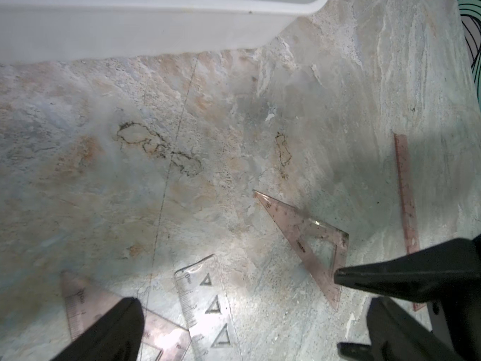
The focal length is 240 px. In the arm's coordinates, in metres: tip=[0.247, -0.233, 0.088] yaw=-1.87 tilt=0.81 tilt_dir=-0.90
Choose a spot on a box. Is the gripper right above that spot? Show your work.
Box: pixel (105, 28)
Going straight down, the gripper lands at: (196, 270)
Offset right in the image ≈ -0.062 m
Offset up in the image ≈ 0.117 m
Image right, in the arm's axes = (cos(yaw), sin(yaw)) = (cos(-1.87), sin(-1.87)) = (-0.295, -0.956)
Image up, in the arm's axes = (-sin(yaw), cos(yaw)) = (0.956, -0.295)
Move = offset right × image right + offset up × image up = -0.062 × (-0.295, -0.956) + 0.117 × (0.956, -0.295) = (0.130, 0.025) m
New position = tip + move = (0.247, -0.233) + (0.130, 0.025) = (0.377, -0.208) m
Length of the move = √(0.130² + 0.025²) = 0.132 m
Lined up (within 0.02 m)? 0.132 ≥ 0.02, so no
